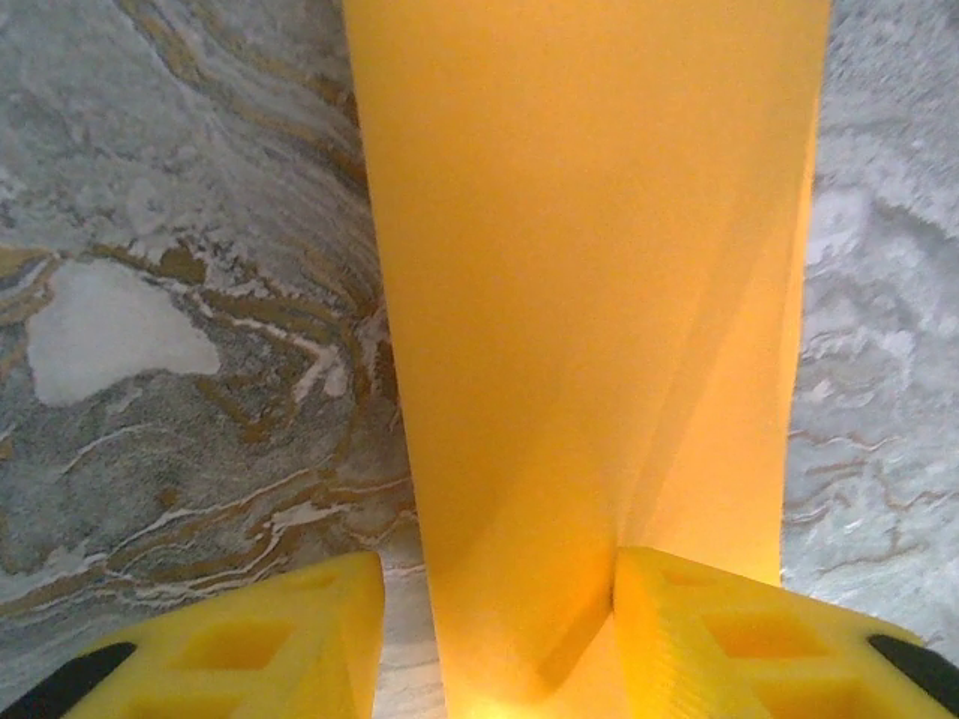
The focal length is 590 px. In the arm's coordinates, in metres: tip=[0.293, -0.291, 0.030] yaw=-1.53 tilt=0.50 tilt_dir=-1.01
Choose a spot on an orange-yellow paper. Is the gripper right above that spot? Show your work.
Orange-yellow paper: pixel (588, 168)
Where the gripper would land: (495, 581)
Offset right in the picture ≈ 0.012 m
Offset up in the picture ≈ 0.063 m
Picture right, in the arm's axes = (cos(yaw), sin(yaw)) = (cos(-1.53), sin(-1.53)) = (0.041, -0.999)
Picture up, in the arm's axes = (-sin(yaw), cos(yaw)) = (0.999, 0.041)
Move = offset right × picture right + offset up × picture up = 0.012 × (0.041, -0.999) + 0.063 × (0.999, 0.041) = (0.063, -0.009) m
New position = tip + move = (0.293, -0.291) + (0.063, -0.009) = (0.356, -0.300) m
Length of the move = √(0.063² + (-0.009)²) = 0.064 m
Lined up (within 0.02 m)? 0.064 ≥ 0.02, so no
